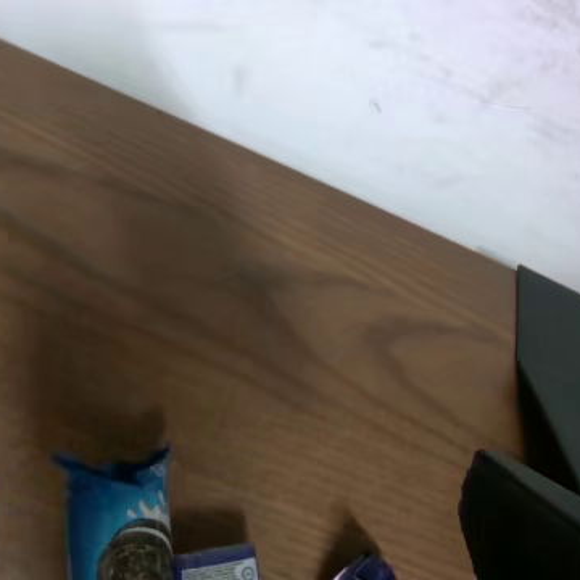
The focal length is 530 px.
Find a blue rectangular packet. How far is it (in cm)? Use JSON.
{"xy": [120, 522], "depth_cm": 20.4}
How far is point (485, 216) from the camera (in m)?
0.398
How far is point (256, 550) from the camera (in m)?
0.255
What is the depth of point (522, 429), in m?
0.335
